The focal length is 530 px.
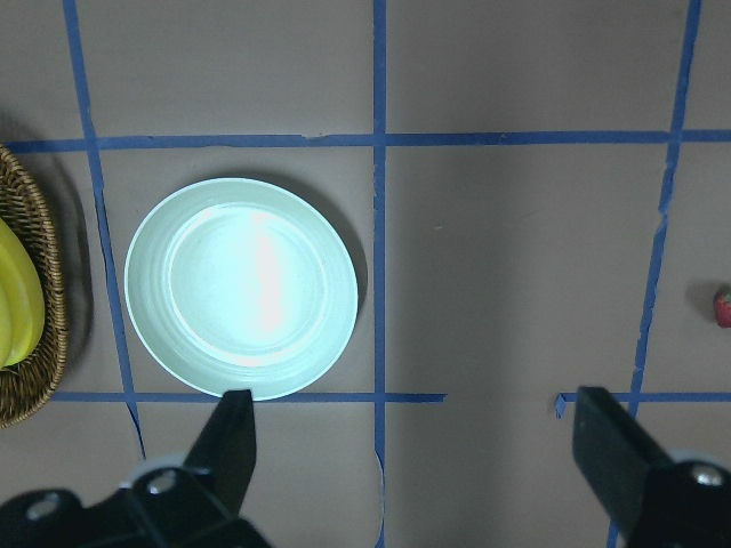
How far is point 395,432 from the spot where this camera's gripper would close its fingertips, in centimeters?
37.0

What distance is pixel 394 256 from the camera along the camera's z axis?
458 mm

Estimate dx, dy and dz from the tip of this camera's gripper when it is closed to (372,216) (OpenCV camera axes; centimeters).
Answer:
(-1.3, -8.5, 28.9)

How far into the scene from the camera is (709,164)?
432 mm

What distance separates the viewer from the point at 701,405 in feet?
1.632

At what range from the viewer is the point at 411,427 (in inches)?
20.01

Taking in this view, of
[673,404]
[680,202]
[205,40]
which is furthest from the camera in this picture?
[673,404]

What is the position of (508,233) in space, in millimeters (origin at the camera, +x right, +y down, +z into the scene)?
(113, -32, 451)

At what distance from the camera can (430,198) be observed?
0.443 metres

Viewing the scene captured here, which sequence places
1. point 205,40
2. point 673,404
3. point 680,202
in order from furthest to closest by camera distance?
point 673,404, point 680,202, point 205,40

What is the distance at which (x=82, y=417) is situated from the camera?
0.511 m

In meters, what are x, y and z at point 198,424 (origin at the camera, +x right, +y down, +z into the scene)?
(-0.169, 0.145, 0.510)

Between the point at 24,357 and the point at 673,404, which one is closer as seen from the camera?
the point at 24,357

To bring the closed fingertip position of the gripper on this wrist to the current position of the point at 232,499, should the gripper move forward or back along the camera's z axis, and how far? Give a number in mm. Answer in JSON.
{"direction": "back", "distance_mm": 37}

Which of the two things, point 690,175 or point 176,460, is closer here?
point 690,175

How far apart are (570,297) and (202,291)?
1.049 ft

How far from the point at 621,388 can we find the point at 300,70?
397mm

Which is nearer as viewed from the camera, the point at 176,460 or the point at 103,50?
the point at 103,50

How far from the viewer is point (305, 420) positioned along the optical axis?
0.508 meters

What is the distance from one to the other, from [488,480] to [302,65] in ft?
1.367

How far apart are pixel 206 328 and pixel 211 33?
9.54 inches

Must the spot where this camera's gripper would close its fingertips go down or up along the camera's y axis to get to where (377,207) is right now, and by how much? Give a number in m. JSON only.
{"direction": "up", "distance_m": 0.093}

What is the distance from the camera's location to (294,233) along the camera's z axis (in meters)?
0.446

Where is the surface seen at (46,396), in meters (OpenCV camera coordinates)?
(-0.284, 0.108, 0.461)

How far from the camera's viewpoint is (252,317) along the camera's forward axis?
470 millimetres

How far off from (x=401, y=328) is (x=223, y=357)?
161 millimetres

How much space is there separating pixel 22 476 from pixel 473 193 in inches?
20.45
